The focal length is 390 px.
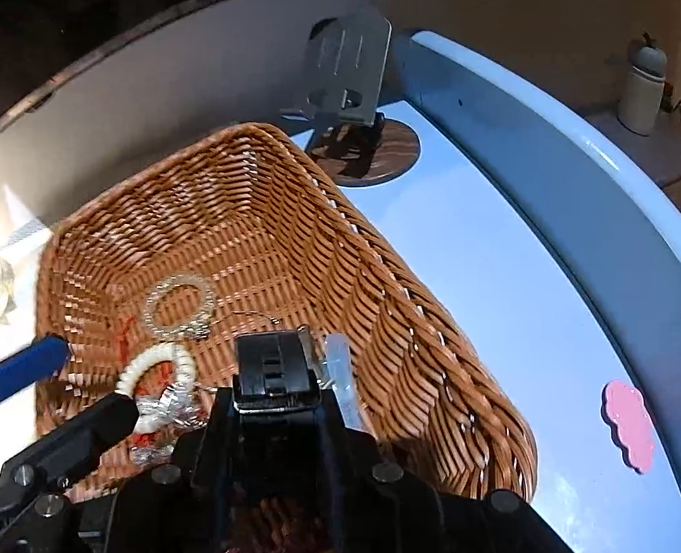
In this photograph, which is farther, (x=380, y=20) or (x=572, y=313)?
(x=380, y=20)

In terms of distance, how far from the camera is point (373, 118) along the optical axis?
0.249 meters

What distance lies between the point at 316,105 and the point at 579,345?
23.5 cm

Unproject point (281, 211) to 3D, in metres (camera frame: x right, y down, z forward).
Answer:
(-0.038, -0.042, 0.248)

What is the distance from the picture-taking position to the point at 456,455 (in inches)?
5.12

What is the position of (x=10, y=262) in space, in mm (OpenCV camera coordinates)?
(-393, -25, 344)

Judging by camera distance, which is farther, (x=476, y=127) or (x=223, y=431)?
(x=476, y=127)

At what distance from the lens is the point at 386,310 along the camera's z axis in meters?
0.165

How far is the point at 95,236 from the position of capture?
0.815 feet

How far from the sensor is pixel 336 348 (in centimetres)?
18.7

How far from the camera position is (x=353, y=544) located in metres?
0.062

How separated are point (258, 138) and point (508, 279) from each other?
189 millimetres

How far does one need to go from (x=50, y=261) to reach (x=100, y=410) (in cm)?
17.0

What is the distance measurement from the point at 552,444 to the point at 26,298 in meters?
0.462

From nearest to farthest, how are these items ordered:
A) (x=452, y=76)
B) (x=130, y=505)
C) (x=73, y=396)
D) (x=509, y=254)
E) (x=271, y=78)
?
(x=130, y=505)
(x=73, y=396)
(x=509, y=254)
(x=452, y=76)
(x=271, y=78)

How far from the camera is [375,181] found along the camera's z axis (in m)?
0.292

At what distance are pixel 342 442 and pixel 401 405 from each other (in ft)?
0.258

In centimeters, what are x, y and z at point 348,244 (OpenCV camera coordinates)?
(0.4, -1.5, 18.2)

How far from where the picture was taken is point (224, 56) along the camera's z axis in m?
0.325

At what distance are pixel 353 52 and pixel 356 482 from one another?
0.273 m

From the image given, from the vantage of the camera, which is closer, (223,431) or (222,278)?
(223,431)

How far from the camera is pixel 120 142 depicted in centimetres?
35.1

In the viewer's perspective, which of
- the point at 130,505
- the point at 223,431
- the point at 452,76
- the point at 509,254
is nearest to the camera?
the point at 130,505
